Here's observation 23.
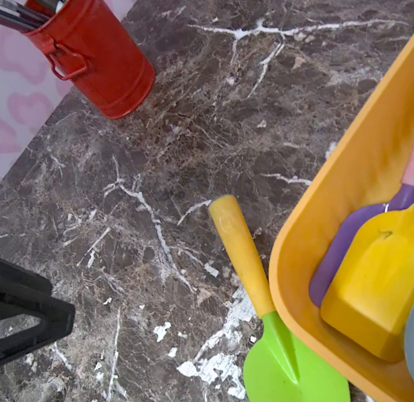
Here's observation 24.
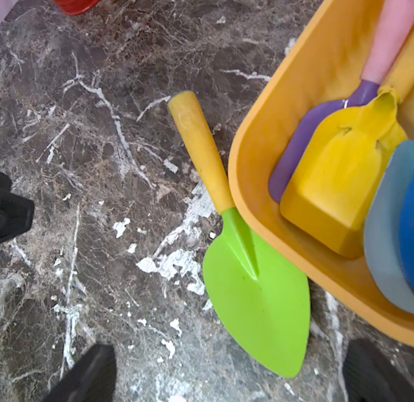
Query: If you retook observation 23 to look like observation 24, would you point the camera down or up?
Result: down
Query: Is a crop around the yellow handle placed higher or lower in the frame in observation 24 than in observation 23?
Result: higher
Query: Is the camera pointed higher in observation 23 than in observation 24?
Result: yes
